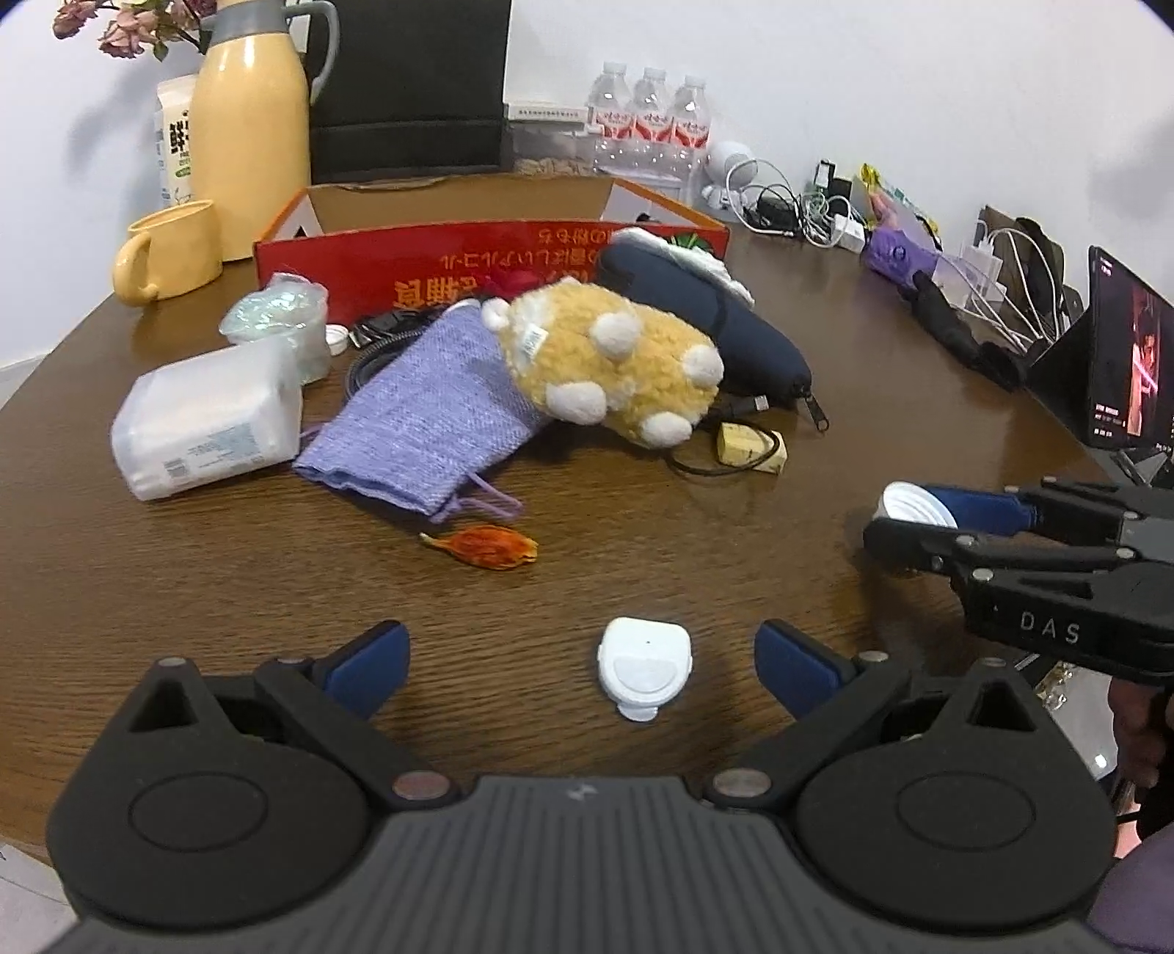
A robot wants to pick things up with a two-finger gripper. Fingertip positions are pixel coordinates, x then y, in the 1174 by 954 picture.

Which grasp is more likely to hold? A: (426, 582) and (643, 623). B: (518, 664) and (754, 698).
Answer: B

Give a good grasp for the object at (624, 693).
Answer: [[559, 671], [717, 680]]

